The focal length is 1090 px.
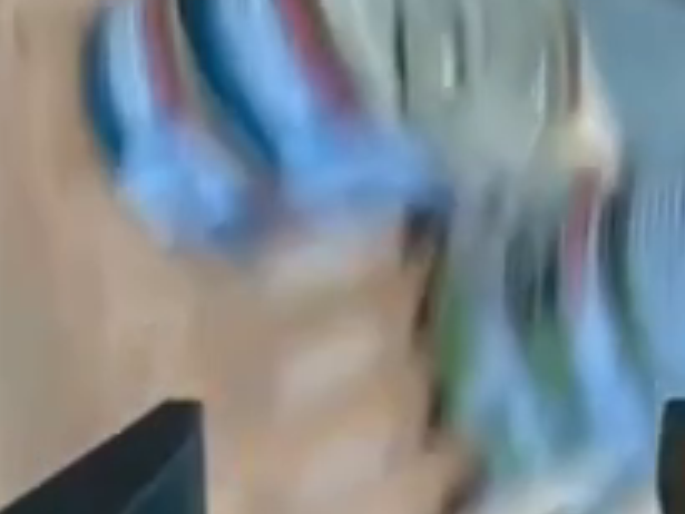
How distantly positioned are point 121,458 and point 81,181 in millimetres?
172

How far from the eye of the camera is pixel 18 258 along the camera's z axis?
42.7 cm

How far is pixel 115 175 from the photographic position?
0.843ft

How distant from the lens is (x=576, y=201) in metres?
0.299

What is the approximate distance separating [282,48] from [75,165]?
0.193ft

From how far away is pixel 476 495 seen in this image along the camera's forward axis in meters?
0.321

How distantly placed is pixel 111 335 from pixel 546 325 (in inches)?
4.59

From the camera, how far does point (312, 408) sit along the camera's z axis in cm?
28.7

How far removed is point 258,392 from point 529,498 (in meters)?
0.103

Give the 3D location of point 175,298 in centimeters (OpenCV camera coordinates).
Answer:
(-4.1, 1.0, 26.4)

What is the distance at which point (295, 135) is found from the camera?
239 millimetres

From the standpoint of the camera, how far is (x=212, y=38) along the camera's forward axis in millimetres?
233

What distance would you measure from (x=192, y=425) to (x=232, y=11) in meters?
0.149

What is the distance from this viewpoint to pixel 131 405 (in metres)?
0.250

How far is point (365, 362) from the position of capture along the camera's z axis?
1.004 ft

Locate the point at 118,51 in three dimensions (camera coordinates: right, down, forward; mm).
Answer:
(-51, -47, 249)

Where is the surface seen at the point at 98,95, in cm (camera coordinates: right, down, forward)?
(-5.7, -3.8, 25.4)
